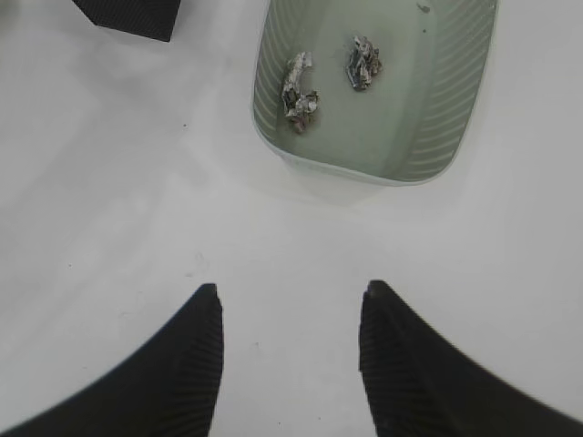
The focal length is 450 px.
Can you tell me which is farther away, pixel (481, 394) or pixel (71, 302)?
A. pixel (71, 302)
B. pixel (481, 394)
=> A
Which is at less depth: pixel (429, 375) or pixel (25, 273)?
A. pixel (25, 273)
B. pixel (429, 375)
=> B
Now find how far pixel (110, 290) is from pixel (25, 273).
A. 31.1 cm
B. 7.4 cm
C. 15.2 cm
=> B
Depth estimate for pixel (110, 290), please.
A. 55.5 cm
B. 38.6 cm
=> B
Please estimate how far pixel (481, 394) lies from pixel (71, 302).
A. 107.3 cm
B. 38.8 cm
C. 64.5 cm
D. 23.3 cm
=> B
How far from the camera would you say pixel (305, 178) is?
A. 78.5 cm
B. 39.7 cm
C. 20.1 cm
=> B
Measure how far pixel (429, 375) and pixel (305, 178) are from each other.
A. 181.7 cm
B. 32.6 cm
C. 102.4 cm
D. 57.8 cm
=> B
